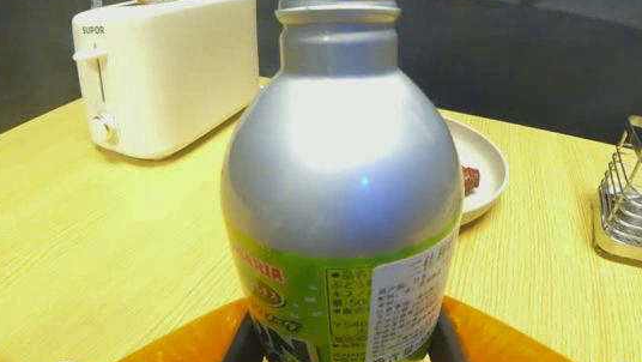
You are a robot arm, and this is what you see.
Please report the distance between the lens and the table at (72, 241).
~27.4 cm
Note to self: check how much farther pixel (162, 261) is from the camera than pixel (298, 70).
~17.4 cm
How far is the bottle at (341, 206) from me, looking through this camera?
~7.8 cm
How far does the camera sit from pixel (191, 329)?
~12.0 cm
